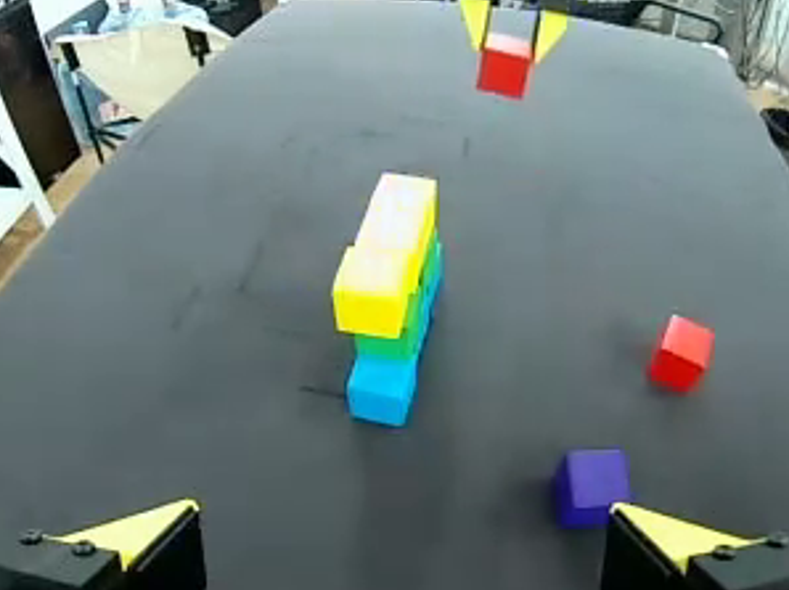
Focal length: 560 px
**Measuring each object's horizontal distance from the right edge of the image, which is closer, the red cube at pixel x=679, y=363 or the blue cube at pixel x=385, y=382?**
The red cube

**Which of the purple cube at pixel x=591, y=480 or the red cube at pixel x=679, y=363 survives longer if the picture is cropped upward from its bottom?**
The red cube

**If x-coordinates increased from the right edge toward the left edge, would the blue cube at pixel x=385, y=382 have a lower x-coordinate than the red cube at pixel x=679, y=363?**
No

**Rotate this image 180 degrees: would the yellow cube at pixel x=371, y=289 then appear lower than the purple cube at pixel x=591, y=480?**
Yes

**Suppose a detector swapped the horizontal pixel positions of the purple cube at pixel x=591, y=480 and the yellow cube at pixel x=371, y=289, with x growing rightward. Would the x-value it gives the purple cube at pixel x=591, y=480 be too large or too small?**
Too small

